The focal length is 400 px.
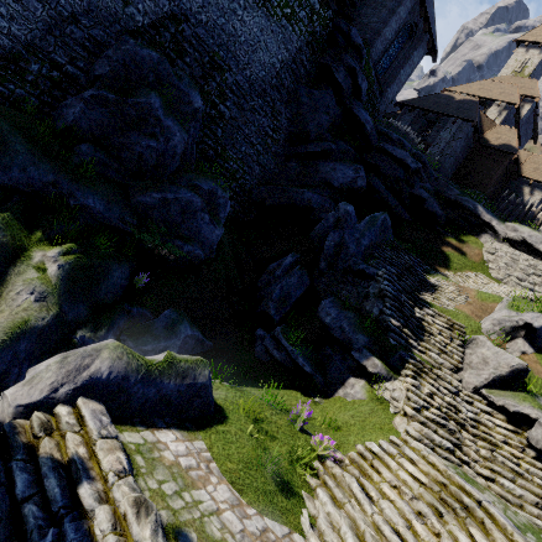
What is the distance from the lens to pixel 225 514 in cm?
590

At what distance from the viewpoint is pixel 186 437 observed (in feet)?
23.5

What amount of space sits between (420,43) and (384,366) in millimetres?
24983

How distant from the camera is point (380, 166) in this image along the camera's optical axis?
83.3 feet

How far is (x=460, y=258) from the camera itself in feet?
83.8

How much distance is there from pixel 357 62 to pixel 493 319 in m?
15.6

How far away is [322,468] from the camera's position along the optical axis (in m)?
8.41

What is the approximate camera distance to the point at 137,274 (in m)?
13.6

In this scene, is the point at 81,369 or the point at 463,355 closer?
the point at 81,369

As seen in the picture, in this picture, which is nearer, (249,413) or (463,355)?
(249,413)

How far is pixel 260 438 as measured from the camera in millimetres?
8338

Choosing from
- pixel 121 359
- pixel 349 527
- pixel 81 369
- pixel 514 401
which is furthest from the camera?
pixel 514 401

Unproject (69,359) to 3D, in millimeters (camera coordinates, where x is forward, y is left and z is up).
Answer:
(6095, 3230, -1422)

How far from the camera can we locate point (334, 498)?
7.77 meters

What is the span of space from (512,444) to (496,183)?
2811cm

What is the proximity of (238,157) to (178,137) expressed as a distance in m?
6.86

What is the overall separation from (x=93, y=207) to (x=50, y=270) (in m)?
3.02

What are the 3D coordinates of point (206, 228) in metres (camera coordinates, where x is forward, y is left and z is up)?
(16.11, 2.72, 1.73)

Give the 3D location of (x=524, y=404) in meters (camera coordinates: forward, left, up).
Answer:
(12.09, -7.34, -3.91)

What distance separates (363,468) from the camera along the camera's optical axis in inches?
338

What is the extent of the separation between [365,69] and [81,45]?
55.3 ft

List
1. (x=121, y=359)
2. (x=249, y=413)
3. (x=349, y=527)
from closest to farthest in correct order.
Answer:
(x=121, y=359) < (x=349, y=527) < (x=249, y=413)

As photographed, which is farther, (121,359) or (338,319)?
(338,319)
